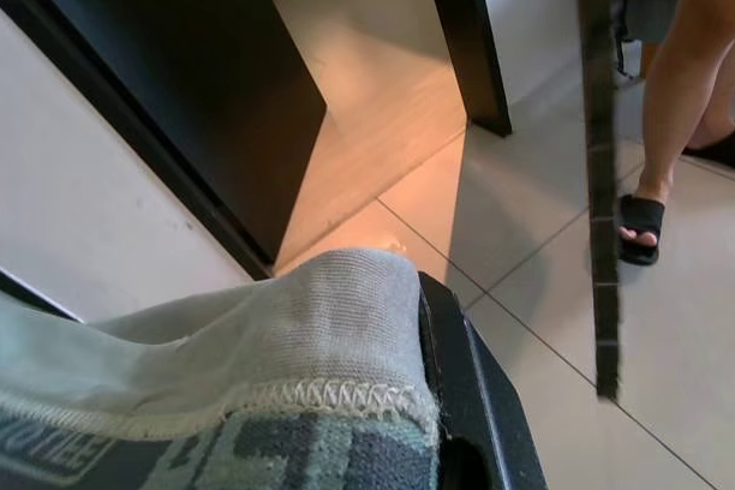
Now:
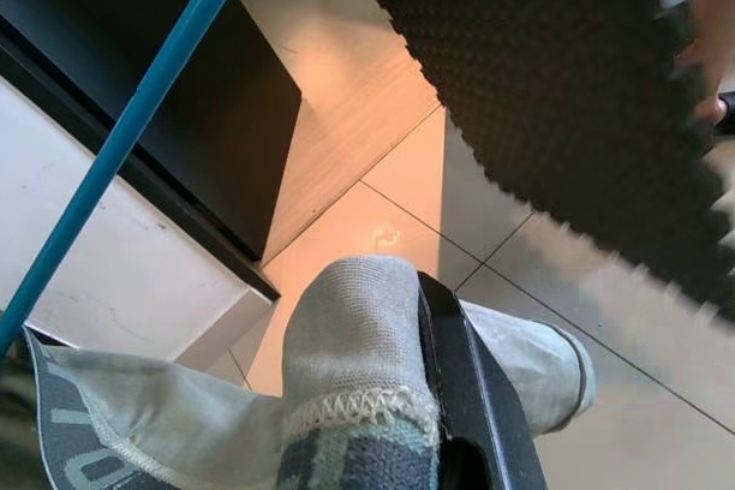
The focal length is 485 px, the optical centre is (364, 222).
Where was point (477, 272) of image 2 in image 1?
[480, 299]
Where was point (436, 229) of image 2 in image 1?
[445, 255]
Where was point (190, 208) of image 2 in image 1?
[216, 211]
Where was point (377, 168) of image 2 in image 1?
[393, 189]
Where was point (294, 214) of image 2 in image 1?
[310, 224]
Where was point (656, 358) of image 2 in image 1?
[640, 401]
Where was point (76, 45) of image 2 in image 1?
[130, 49]
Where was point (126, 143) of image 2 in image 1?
moved
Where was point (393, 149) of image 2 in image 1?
[410, 172]
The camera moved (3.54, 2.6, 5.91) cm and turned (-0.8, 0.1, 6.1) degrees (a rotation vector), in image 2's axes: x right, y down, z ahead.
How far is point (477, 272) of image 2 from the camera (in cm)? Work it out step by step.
Same point in image 1: (480, 299)
Lens distortion: small
Without the rotation = (480, 299) rotated by (0.8, -0.1, -6.1) degrees = (486, 279)
Parallax in x = 486 − 477 = 9 px, too small to triangulate
Estimated depth ≈ 100.4 cm
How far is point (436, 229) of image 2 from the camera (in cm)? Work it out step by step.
Same point in image 1: (445, 255)
Lens distortion: small
Without the rotation = (445, 255) rotated by (0.8, -0.1, -6.1) degrees = (447, 239)
Parallax in x = 447 − 436 = 11 px
Pixels from centre = 447 − 364 = 83 px
Depth = (focal length × move right − pixels from centre × move ahead) ÷ parallax = (485 × 3.54 − 83 × 5.91) ÷ 11 = (1716.9 − 490.53) ÷ 11 = 1226.37 ÷ 11 = 111.5 cm
